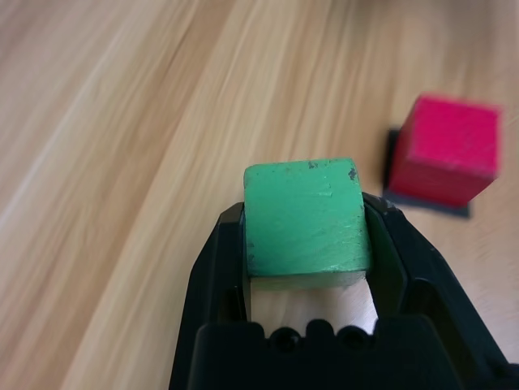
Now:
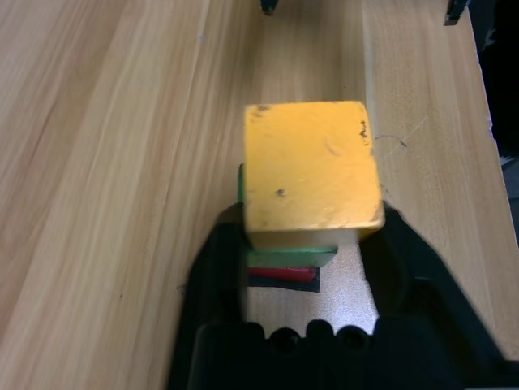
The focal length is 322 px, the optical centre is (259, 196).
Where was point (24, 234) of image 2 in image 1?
[157, 135]
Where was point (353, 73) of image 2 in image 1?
[505, 17]
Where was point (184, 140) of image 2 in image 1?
[319, 67]
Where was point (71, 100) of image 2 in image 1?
[207, 24]
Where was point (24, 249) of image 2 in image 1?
[156, 148]
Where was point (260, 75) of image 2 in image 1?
[399, 14]
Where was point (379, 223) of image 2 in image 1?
moved
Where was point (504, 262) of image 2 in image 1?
out of view
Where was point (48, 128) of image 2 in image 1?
[184, 46]
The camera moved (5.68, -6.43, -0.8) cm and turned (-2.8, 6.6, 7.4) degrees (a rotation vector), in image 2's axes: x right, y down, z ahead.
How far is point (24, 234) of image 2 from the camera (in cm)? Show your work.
Match in image 1: (157, 135)
Lens distortion: small
With the camera's turn undone = (157, 135) rotated by (2.8, -6.6, -7.4) degrees = (105, 132)
Shift in y = 132 - 234 = -102 px
Pixels from centre = 132 - 196 = -64 px
Depth = (focal length · move down - pixels from centre · move ahead) / shift = (322 · (-6.43) - (-64) · (-0.8)) / (-102) = (-2070.46 - 51.2) / (-102) = -2121.66 / (-102) = 20.8 cm
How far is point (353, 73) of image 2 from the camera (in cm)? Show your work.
Match in image 1: (505, 17)
Lens distortion: small
With the camera's turn undone = (505, 17) rotated by (2.8, -6.6, -7.4) degrees = (433, -17)
Shift in y = -17 - 73 = -90 px
Pixels from centre = -17 - 196 = -213 px
Depth = (focal length · move down - pixels from centre · move ahead) / shift = (322 · (-6.43) - (-213) · (-0.8)) / (-90) = (-2070.46 - 170.4) / (-90) = -2240.86 / (-90) = 24.9 cm
